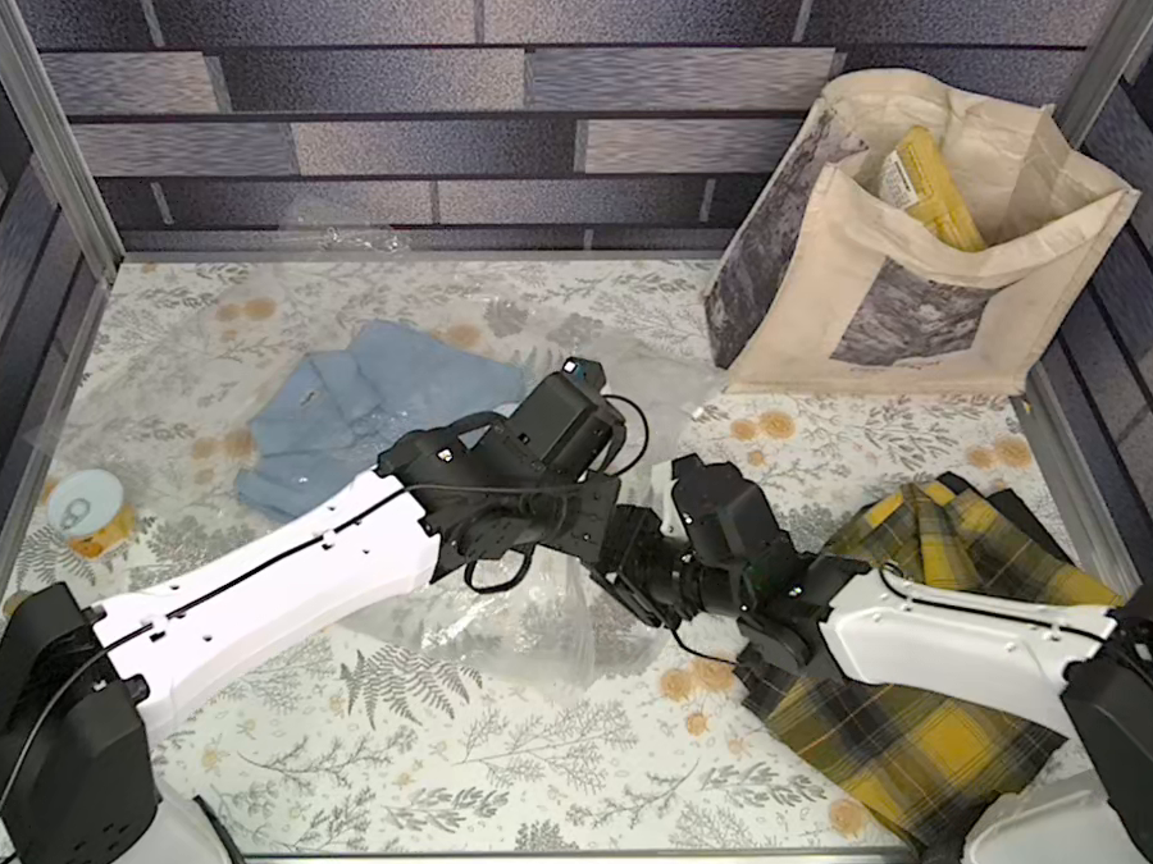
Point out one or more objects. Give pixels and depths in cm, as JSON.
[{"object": "white round tape roll", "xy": [83, 503], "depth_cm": 93.4}]
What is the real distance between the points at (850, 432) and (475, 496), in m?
0.660
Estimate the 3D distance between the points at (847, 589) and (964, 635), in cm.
10.0
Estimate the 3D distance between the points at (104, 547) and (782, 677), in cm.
67.4
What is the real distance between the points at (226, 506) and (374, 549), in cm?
54.3
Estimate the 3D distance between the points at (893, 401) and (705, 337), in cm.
22.9
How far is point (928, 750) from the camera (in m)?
0.799
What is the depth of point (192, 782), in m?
0.824
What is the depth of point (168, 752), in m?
0.843
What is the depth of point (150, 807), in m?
0.465
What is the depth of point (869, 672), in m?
0.618
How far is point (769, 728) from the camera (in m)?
0.841
